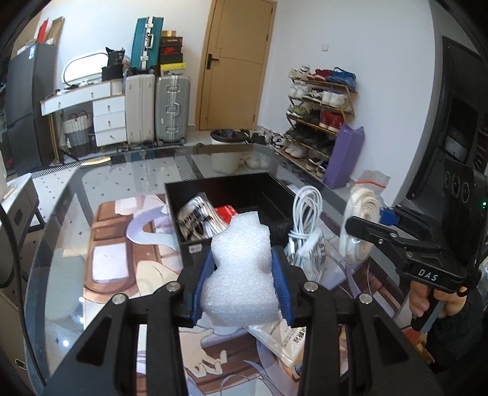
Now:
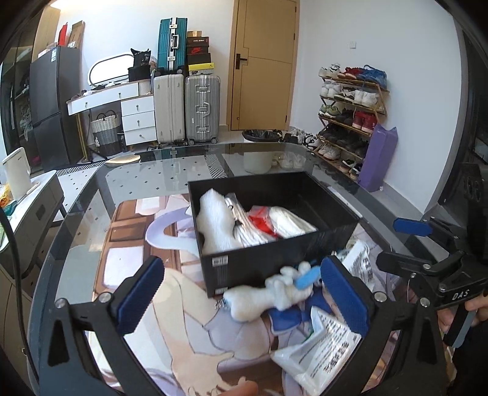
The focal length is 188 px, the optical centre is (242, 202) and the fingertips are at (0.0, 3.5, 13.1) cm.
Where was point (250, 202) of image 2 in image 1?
[219, 200]
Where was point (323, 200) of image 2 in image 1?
[284, 198]
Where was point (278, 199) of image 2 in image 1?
[244, 198]
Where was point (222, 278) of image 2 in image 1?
[198, 263]
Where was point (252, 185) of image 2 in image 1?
[220, 185]
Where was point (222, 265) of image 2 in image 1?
[197, 252]
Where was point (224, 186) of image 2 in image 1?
[195, 186]
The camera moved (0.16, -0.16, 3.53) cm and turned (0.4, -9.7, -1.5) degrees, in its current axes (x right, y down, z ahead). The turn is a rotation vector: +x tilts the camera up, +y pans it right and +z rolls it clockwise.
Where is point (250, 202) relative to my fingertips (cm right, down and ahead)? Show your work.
Same point in image 1: (219, 200)
Lens distortion: small
Corrected for the turn = (219, 200) rotated by (-0.4, 9.7, 1.5) degrees = (251, 201)
Parallax in x = 251 − 250 = 1 px, too small to triangulate
Depth by eye ≈ 26.8 cm
Right of the camera = (x − centre x) × depth / focal length = (250 − 242) × 26.8 / 188 = 1.1 cm
Down from the camera = (y − centre y) × depth / focal length = (202 − 202) × 26.8 / 188 = 0.0 cm
Offset = (right, down, depth) − fingertips = (1.1, 0.0, 26.8) − (0.0, 3.5, 13.1) = (1.1, -3.5, 13.7) cm
Between the fingers? no
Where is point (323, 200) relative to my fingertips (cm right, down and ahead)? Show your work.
Same point in image 1: (284, 198)
Lens distortion: small
Corrected for the turn = (284, 198) rotated by (-0.4, 9.7, 1.5) degrees = (319, 201)
Parallax in x = 319 − 323 = -4 px, too small to triangulate
Depth by eye ≈ 23.9 cm
Right of the camera ≈ 10.9 cm
Down from the camera ≈ -0.3 cm
Offset = (right, down, depth) − fingertips = (10.9, -0.3, 23.9) − (0.0, 3.5, 13.1) = (10.9, -3.8, 10.8) cm
Between the fingers? no
